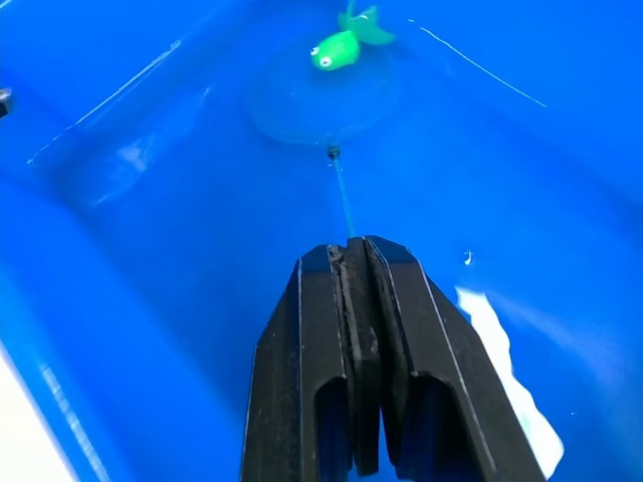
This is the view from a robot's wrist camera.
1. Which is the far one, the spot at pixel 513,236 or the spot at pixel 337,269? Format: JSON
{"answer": "spot at pixel 513,236"}
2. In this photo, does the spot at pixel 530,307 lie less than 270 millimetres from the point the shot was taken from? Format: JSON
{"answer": true}
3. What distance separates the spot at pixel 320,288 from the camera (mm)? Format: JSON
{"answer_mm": 68}
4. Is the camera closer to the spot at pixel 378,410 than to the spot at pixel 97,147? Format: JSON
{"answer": true}
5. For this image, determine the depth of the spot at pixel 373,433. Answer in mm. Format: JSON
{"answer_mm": 64}
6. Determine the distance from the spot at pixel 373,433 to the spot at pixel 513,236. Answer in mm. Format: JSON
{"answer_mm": 122}
